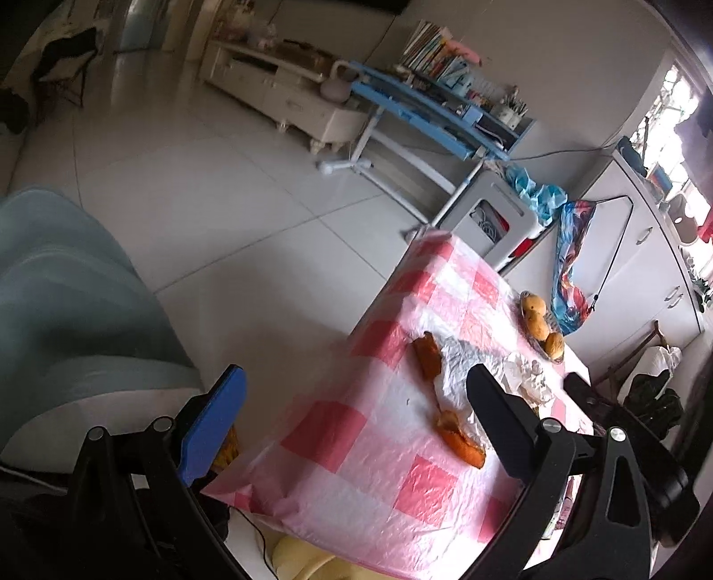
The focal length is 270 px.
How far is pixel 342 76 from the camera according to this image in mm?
1107

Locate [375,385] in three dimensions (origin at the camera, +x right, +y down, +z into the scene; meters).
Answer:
(0.017, 0.077, 0.213)

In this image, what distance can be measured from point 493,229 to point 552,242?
302 millimetres

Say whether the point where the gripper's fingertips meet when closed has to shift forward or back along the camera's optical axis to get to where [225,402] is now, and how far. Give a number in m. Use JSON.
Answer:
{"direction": "back", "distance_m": 0.046}

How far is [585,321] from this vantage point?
103.8cm

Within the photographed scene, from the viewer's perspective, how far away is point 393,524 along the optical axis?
14.2 centimetres

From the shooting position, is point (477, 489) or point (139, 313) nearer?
point (477, 489)

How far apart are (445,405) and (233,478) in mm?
186

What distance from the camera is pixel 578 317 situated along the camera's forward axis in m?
1.015

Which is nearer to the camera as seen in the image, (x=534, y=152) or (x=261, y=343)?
(x=261, y=343)

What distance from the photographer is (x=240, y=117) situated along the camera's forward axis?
136.3cm

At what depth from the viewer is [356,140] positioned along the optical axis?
1.400 m

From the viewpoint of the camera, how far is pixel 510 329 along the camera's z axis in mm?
369

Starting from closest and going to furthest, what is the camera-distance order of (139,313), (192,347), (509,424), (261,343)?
(509,424), (139,313), (192,347), (261,343)

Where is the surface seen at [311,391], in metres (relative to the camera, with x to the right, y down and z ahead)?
(-0.035, 0.083, 0.212)

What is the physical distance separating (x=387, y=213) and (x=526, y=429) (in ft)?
4.345

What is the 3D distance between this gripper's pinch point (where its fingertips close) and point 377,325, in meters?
0.138

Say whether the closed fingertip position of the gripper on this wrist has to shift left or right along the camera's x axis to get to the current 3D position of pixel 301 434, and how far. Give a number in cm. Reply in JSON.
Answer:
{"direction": "left", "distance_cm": 3.7}

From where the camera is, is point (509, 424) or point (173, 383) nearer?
point (509, 424)

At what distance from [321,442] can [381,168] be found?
65.49 inches

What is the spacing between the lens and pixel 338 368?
231 millimetres

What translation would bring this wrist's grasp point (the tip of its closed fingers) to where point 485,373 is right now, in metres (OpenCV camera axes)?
(0.050, -0.003, -0.037)

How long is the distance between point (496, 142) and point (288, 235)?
1.012 m

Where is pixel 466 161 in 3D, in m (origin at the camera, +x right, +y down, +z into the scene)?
(0.593, -0.678, 1.259)

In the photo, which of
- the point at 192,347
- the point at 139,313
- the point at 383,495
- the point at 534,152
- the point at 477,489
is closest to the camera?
the point at 383,495

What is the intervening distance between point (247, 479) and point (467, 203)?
1325 mm

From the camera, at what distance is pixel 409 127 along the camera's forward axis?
134.7cm
